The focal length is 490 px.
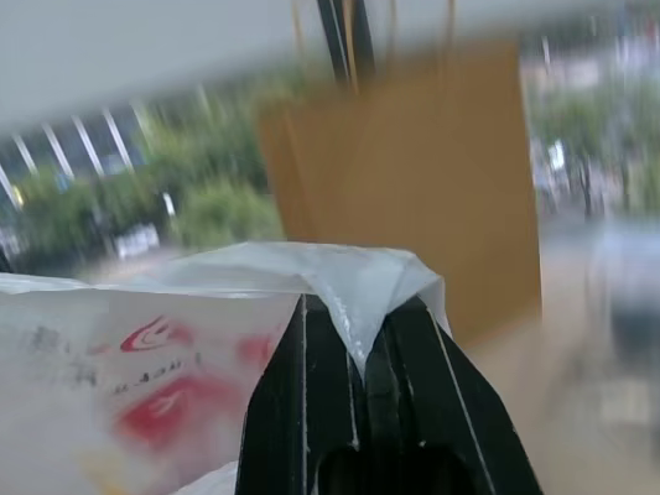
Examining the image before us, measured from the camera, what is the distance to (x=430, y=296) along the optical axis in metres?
0.088

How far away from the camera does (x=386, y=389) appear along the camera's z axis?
2.61 inches

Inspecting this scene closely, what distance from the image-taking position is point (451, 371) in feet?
0.220

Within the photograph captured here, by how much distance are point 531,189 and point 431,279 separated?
1.289 ft

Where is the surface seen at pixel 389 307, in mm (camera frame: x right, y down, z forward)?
(9, 9, 76)

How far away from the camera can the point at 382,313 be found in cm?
7.5

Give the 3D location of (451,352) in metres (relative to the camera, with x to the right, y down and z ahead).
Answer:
(0.017, 0.015, 0.070)

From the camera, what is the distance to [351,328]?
2.87 inches

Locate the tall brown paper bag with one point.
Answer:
(431, 167)

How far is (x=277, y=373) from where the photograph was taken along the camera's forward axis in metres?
0.065

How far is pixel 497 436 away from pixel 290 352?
28 mm

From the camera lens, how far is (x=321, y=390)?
6.2 cm

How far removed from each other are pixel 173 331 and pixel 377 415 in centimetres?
8.2

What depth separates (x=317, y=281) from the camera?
8.2 centimetres
